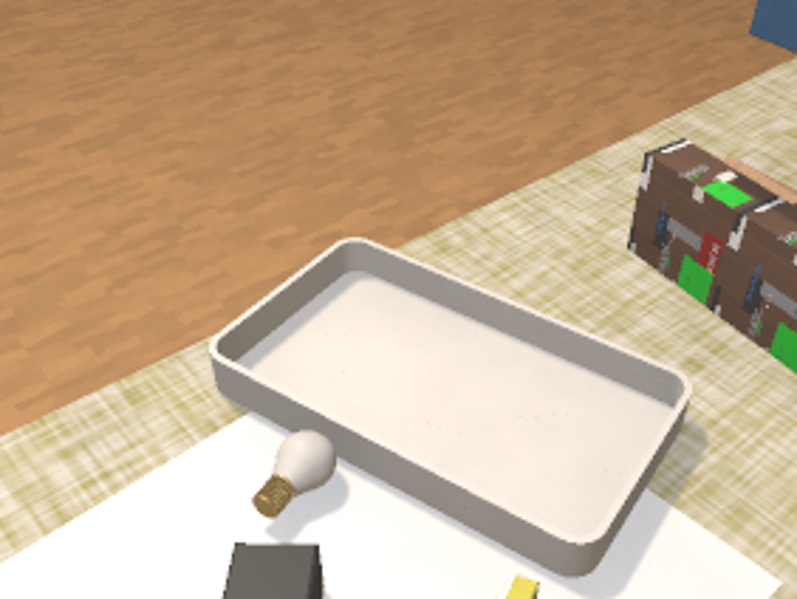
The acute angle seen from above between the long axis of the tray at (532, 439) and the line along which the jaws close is 32°.
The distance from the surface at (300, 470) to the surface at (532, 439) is 11.3cm.
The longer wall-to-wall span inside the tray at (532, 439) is 21.1cm.
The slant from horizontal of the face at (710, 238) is 90°.
